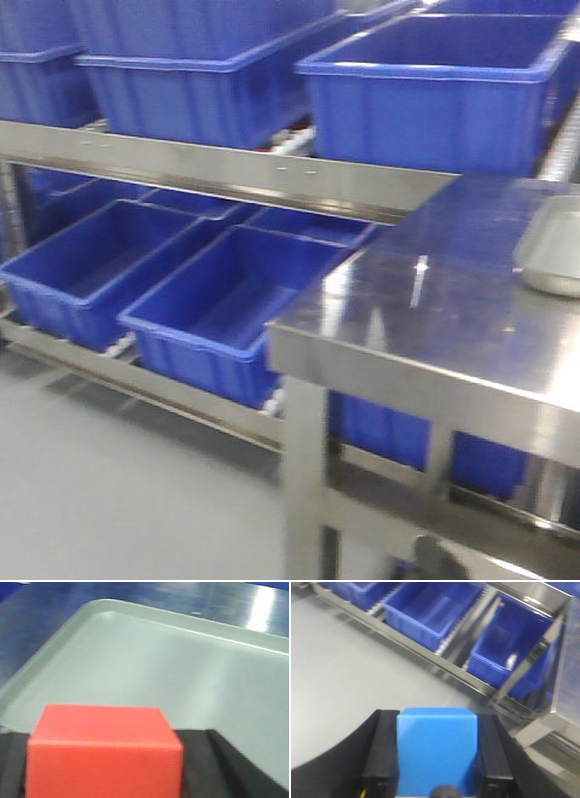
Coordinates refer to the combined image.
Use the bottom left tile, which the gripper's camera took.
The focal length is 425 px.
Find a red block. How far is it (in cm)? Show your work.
Pixel: (101, 782)
Opposite edges: (25, 784), (182, 784)
Size in the image = 182 - 25 = 157 px
Actual size ≈ 3.0 cm
Depth = focal length × actual size / size in the image = 425 × 3.0 / 157 = 8.1 cm
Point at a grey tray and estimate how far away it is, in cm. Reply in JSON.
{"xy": [236, 676], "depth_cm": 45.4}
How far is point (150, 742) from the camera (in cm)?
8.3
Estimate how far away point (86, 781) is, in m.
0.082
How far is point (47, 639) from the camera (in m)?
0.517
